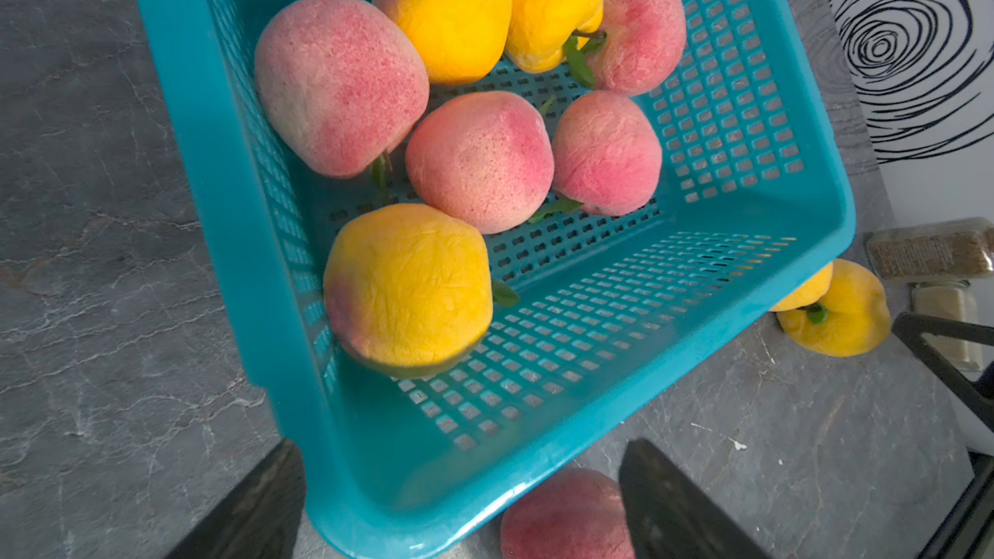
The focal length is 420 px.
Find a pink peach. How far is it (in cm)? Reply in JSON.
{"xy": [342, 77], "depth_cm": 16.2}
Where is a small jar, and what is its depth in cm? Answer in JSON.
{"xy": [942, 243], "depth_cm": 43.0}
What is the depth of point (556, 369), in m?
0.18
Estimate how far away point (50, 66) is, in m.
0.19
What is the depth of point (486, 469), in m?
0.14
